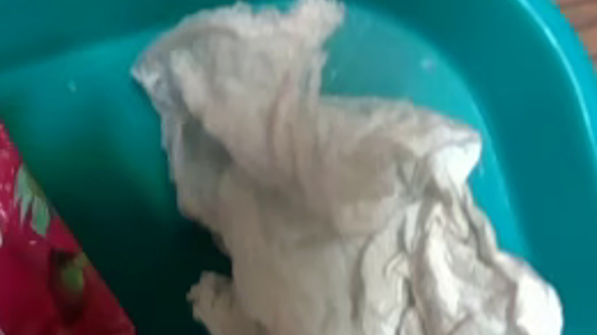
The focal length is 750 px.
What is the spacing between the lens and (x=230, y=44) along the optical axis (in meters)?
0.110

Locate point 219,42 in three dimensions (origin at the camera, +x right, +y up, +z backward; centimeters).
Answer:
(-1.1, 1.8, -11.0)

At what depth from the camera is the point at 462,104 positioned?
0.129 m

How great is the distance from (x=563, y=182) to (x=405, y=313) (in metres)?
0.036

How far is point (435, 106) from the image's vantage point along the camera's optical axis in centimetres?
12.9

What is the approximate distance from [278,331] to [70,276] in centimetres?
3.0

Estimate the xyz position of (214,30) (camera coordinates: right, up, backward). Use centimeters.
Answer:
(-1.2, 2.0, -11.1)

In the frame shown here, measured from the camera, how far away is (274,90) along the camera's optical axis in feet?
0.357

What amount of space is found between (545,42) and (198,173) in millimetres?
58

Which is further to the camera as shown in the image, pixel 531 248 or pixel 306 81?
pixel 531 248

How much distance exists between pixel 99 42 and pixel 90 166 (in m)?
0.021

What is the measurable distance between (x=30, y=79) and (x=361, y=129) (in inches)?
2.37

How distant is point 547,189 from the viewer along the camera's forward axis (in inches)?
4.87

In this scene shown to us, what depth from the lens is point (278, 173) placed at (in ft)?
0.353

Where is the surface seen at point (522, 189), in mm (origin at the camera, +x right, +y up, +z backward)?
(39, -4, -128)

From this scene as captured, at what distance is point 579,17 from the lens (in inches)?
5.33

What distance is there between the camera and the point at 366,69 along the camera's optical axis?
0.129 metres

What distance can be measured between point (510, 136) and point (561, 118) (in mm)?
11

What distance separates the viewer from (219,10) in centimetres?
12.1

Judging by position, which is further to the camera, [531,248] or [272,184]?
[531,248]
